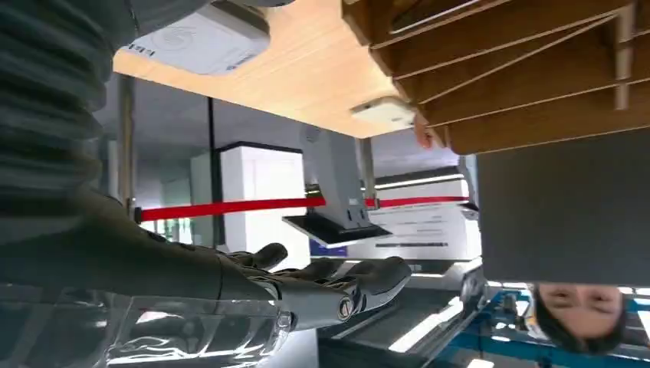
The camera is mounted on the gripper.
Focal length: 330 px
Input: Say which is more distant from the camera: point <365, 39> or point <214, 22>. Use a full sentence.
Output: In terms of distance to the camera, between point <365, 39> and point <214, 22> the larger belongs to point <214, 22>.
Input: Can you tell if point <552, 136> is more than 0.5 meters away from the camera?
Output: no
Input: Would you say point <491, 159> lies more than 0.2 meters from where the camera is?
Output: yes
Input: Please report the distance between the lens and point <332, 199>. Use a full sentence.
Output: The estimated depth of point <332, 199> from the camera is 1.423 meters.
Input: Need depth of point <396, 100> from the camera. Use a full sentence.
Output: The estimated depth of point <396, 100> from the camera is 0.514 meters.
Input: Compute the norm of the vector from point <491, 159> to point <365, 39>. Use a full sentence.
Output: Taking depth into account, point <491, 159> and point <365, 39> are 0.204 meters apart.
